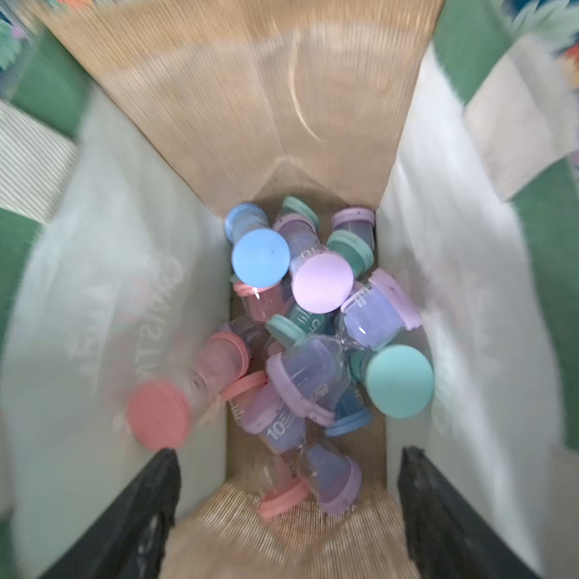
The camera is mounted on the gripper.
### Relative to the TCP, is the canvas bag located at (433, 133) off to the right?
Yes.

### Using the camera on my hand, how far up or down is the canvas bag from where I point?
78 millimeters up.

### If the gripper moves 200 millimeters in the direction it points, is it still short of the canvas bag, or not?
No.

